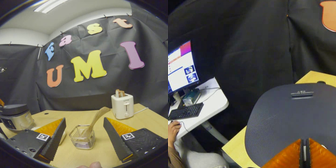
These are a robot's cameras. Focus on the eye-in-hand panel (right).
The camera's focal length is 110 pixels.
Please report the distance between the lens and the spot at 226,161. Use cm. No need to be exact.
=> About 64 centimeters from the camera.
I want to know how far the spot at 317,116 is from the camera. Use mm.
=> Approximately 156 millimeters.
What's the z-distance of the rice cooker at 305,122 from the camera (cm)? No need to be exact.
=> The camera is 16 centimeters from the rice cooker at 305,122.
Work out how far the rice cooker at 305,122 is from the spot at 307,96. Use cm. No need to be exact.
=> I get 8 centimeters.
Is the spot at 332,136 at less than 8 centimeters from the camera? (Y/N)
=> N
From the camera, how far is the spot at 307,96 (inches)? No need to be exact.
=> I'd estimate 8 inches.
